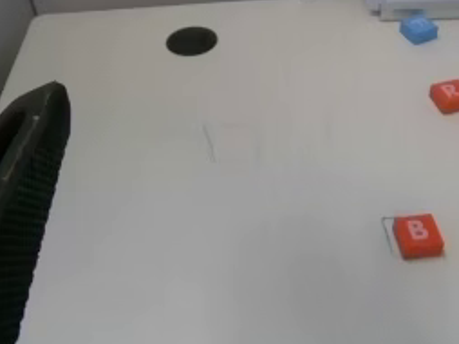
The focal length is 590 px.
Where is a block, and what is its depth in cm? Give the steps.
Location: (416, 229)
Edges: (397, 239), (440, 234)
Apparent size = sqrt((440 - 397)^2 + (239 - 234)^2) = 43 px
Actual size: about 3.3 cm
Distance = focal length * actual size / apparent size = 590 * 3.3 / 43 = 45.3 cm
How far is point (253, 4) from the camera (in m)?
0.717
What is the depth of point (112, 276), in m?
0.439
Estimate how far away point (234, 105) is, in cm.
57.8
